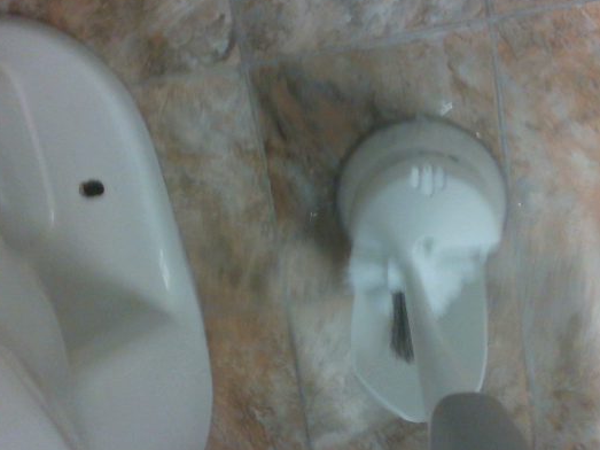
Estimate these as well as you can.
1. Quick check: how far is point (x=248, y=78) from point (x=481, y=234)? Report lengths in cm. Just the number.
25.2
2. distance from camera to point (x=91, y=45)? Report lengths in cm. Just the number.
56.9
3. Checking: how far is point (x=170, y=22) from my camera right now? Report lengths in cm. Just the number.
55.8
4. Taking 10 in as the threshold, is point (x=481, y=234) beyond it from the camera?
yes
